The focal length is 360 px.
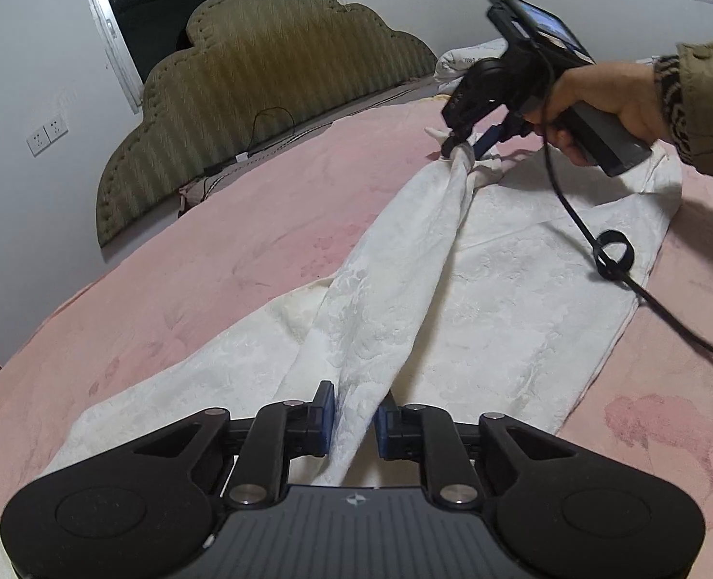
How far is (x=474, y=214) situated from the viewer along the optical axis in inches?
10.14

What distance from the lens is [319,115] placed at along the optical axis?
5.218ft

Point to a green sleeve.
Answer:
[711, 107]

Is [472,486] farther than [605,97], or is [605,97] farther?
[605,97]

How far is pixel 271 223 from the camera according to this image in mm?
359

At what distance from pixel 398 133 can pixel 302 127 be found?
121.9 centimetres

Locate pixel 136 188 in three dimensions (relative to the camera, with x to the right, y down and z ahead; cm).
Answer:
(-87.0, -41.1, 120.2)

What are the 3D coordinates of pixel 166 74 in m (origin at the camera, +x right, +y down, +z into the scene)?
(-0.765, -0.885, 1.127)

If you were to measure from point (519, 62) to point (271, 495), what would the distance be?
282mm

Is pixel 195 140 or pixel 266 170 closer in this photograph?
pixel 266 170

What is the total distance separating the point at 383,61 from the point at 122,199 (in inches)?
57.39

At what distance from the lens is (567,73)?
18.8cm

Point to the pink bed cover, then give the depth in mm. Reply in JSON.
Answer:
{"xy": [262, 213], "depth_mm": 392}

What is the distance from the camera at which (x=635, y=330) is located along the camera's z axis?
0.148 metres

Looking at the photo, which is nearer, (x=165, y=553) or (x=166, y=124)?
(x=165, y=553)

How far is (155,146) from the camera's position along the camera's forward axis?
120.5 centimetres

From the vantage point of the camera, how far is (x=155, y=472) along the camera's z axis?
59mm

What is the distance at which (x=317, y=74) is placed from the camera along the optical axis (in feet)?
4.938

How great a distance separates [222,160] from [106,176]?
0.500 metres

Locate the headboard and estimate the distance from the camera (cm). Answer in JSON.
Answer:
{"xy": [262, 78], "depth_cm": 136.8}
